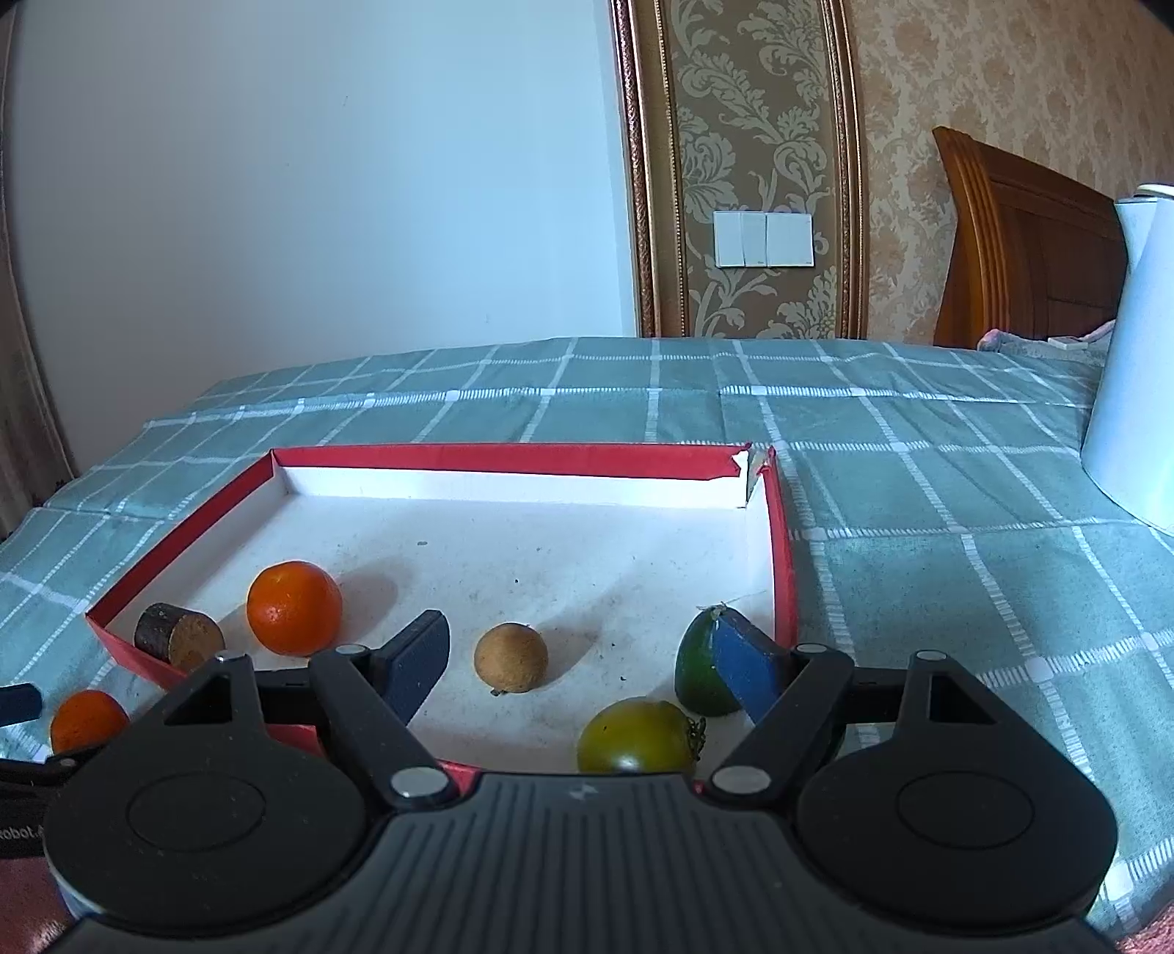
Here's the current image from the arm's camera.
Suppose a half-photo thumbnail must include the part of the headboard near column 1025, row 276. Which half, right or left, should it show? Right
If the photo were rotated a quarter turn counterclockwise, would the headboard near column 1025, row 276 end up nearer the bottom or top? Top
